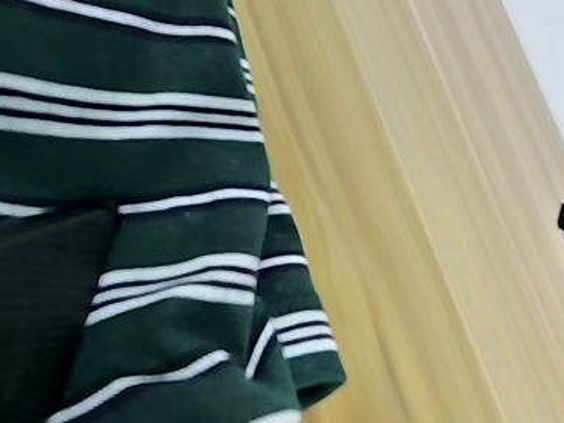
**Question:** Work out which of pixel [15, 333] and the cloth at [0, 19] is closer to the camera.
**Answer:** Pixel [15, 333]

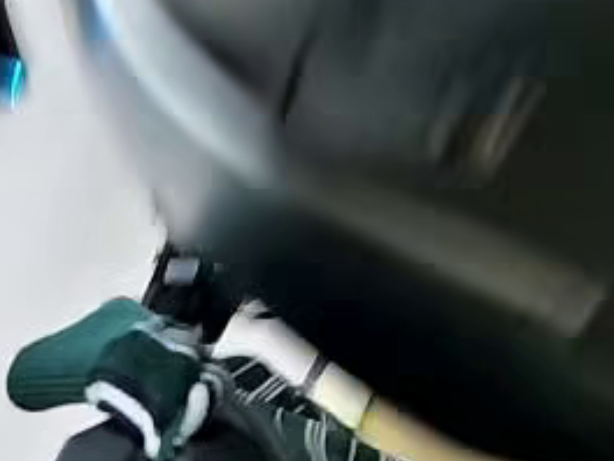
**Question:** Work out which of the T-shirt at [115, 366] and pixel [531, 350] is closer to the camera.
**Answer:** The T-shirt at [115, 366]

